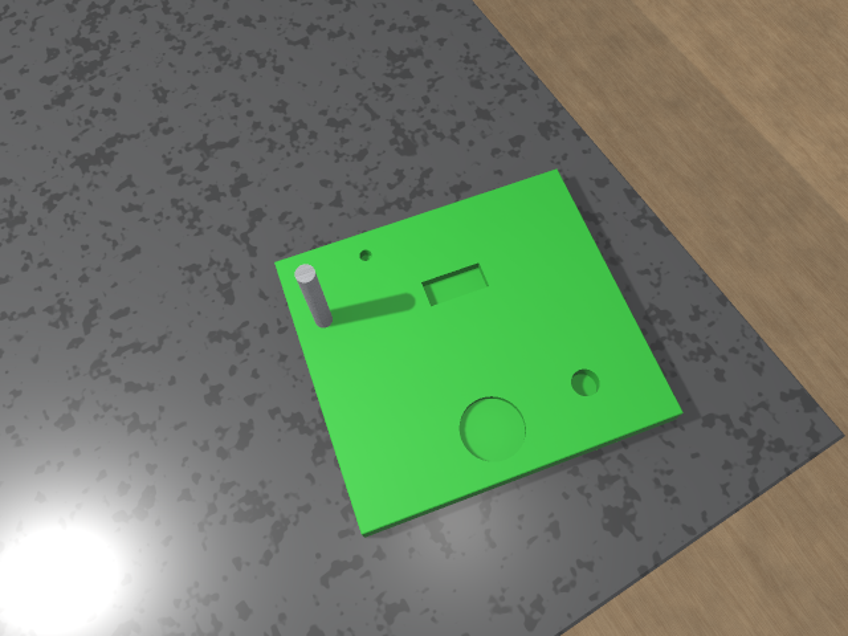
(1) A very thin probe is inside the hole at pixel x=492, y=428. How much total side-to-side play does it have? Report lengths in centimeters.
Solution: Roughly 3.7cm
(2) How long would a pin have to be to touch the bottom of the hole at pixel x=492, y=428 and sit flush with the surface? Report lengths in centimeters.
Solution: Roughly 0.4cm
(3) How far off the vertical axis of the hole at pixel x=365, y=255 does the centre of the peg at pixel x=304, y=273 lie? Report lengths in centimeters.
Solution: Roughly 4.8cm
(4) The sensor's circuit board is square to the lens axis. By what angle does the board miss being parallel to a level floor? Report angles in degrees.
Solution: Roughly 22°
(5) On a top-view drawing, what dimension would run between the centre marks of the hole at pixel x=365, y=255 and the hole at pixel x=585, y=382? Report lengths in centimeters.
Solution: Roughly 15.2cm
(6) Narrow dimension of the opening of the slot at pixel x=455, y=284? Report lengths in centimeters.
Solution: Roughly 1.7cm
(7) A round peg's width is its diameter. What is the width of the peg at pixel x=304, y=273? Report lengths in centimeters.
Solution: Roughly 1.1cm
